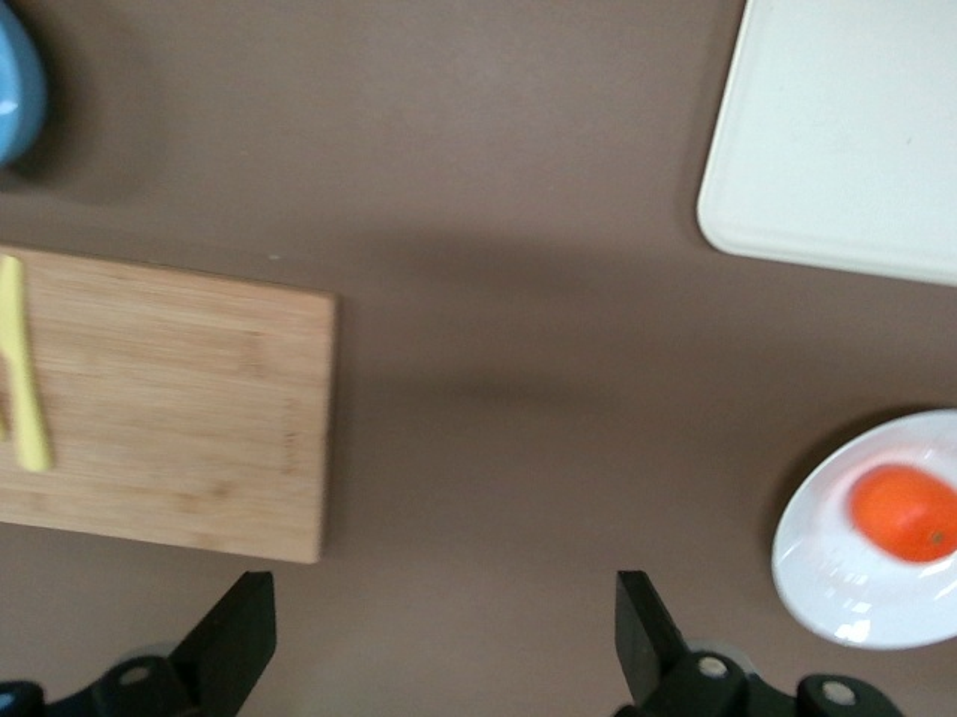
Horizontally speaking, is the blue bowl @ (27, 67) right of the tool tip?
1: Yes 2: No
2
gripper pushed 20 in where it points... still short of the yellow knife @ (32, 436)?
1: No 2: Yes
1
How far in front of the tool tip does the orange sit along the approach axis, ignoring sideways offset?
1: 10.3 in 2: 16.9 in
1
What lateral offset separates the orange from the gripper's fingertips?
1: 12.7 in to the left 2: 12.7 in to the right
2
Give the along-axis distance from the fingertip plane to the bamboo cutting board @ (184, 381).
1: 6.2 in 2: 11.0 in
2
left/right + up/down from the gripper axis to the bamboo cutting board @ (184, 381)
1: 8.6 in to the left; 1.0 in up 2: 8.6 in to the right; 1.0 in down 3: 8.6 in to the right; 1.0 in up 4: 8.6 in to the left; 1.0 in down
1
